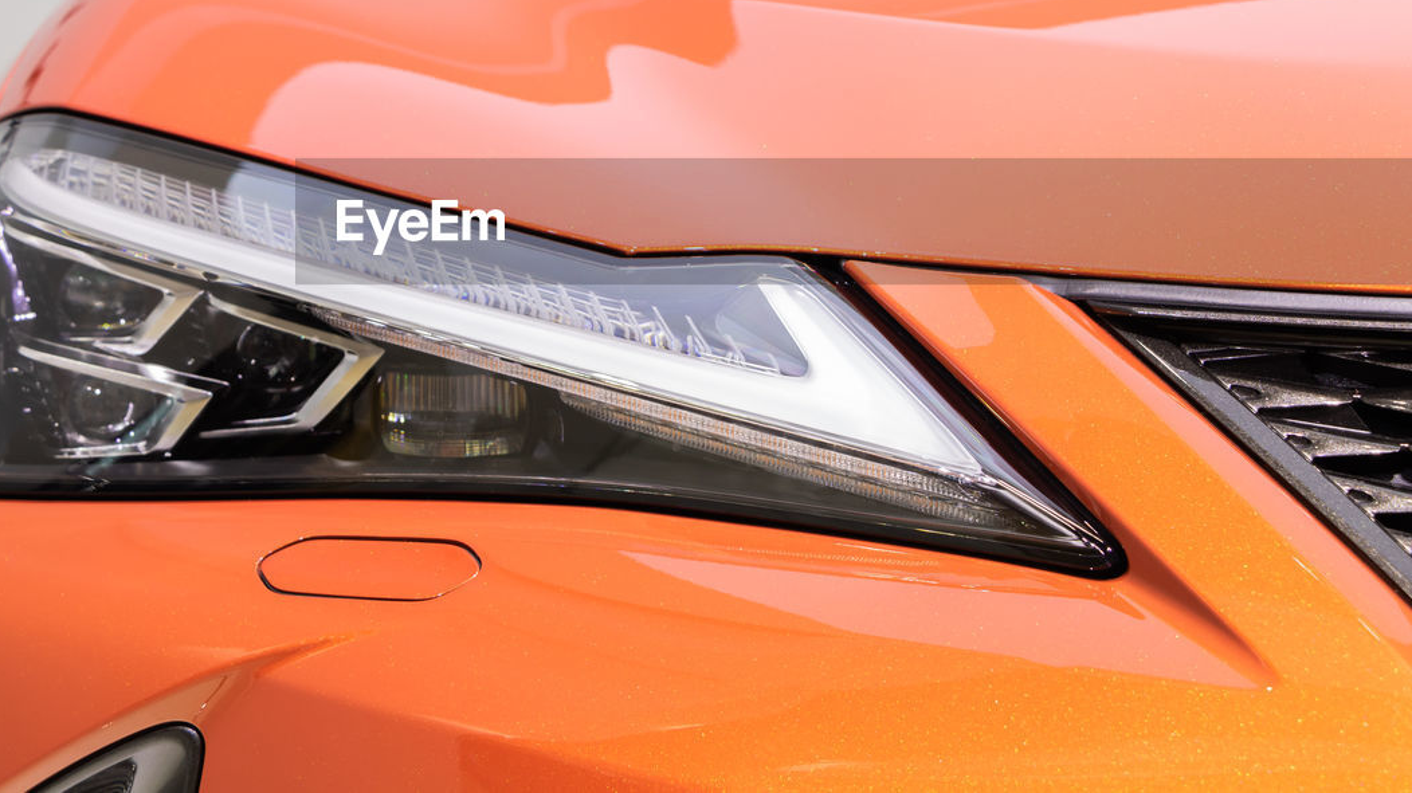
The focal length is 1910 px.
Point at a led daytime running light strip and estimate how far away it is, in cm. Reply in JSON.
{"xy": [533, 344], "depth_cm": 88.9}
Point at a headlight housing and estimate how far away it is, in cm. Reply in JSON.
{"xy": [430, 364], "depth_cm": 90.4}
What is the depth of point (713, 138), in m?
0.885
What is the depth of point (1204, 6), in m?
0.918
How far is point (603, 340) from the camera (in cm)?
88.5
